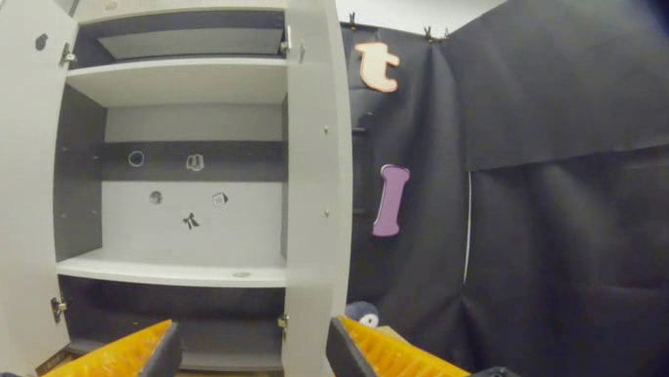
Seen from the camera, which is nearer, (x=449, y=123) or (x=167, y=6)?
(x=167, y=6)

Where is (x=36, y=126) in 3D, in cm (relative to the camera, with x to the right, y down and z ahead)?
(-49.8, -13.8, 34.6)

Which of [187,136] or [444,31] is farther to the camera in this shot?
[444,31]

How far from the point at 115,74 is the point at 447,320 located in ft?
5.089

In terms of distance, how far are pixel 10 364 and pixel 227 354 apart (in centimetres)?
47.8

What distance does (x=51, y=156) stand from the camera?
0.403 m

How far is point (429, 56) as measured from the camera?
1.302m

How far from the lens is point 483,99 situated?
1137 millimetres

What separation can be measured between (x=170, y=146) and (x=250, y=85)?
0.980 feet

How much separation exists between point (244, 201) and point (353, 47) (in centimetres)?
91.4

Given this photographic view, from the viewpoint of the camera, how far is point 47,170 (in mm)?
393

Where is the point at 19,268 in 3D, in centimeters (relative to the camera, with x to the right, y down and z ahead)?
(-49.3, 14.8, 29.4)

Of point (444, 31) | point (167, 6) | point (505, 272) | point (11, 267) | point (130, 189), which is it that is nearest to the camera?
point (11, 267)

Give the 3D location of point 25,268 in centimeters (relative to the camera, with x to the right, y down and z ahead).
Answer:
(-49.8, 15.2, 31.0)

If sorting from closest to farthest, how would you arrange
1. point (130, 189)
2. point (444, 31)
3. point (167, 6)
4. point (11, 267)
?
point (11, 267) → point (167, 6) → point (130, 189) → point (444, 31)

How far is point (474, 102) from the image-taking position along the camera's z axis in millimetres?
1183

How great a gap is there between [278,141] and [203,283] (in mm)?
476

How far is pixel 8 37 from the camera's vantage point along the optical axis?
8.43 inches

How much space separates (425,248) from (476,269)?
26.6cm

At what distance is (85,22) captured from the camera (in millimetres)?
424

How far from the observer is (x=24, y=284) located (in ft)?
0.981

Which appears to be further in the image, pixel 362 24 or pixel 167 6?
pixel 362 24

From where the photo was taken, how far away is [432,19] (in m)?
1.421
